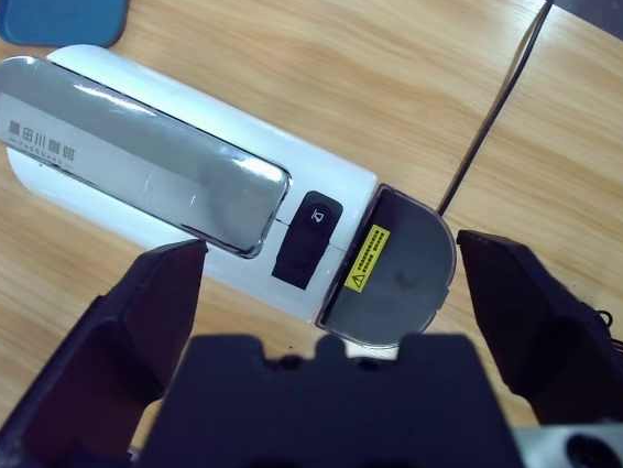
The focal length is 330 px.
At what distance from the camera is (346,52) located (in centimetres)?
39.1

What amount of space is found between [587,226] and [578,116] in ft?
0.418

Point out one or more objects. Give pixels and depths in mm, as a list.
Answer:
- black button [307,237]: 163 mm

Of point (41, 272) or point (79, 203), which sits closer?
point (79, 203)

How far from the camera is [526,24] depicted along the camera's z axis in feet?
1.237

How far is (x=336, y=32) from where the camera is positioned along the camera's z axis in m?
0.393

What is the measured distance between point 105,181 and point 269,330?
0.844 feet

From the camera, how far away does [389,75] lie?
38.7 cm

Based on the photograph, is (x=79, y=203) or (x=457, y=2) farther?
(x=457, y=2)

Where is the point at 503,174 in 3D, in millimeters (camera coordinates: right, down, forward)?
(221, -69, 371)

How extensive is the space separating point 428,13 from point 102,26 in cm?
38.1

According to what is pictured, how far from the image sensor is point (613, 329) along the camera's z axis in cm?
35.4

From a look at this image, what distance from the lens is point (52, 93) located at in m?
0.177

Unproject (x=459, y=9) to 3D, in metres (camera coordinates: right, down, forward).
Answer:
(0.171, -0.259, 0.384)

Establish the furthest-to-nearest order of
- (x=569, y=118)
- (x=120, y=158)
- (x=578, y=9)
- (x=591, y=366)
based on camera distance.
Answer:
(x=578, y=9) → (x=569, y=118) → (x=120, y=158) → (x=591, y=366)

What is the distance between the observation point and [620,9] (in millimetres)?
1087

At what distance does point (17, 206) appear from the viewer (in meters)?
0.411

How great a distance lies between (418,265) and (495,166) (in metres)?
0.237
